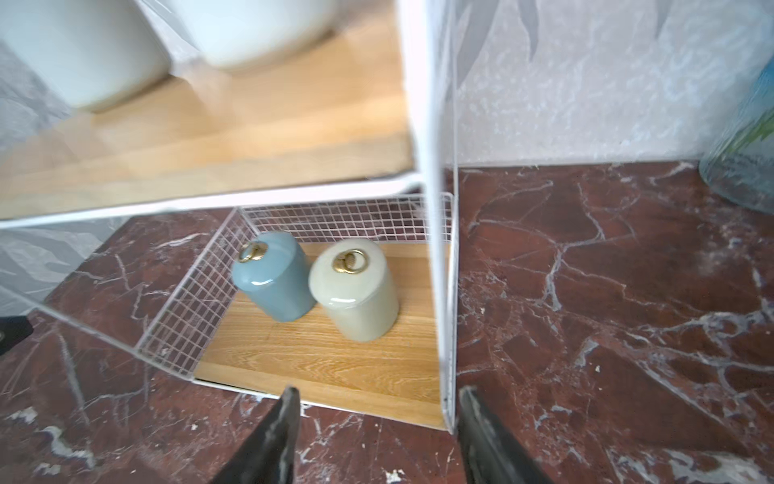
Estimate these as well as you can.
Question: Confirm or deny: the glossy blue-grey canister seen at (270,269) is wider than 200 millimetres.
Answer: no

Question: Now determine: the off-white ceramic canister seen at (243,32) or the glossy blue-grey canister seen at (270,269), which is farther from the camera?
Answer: the glossy blue-grey canister

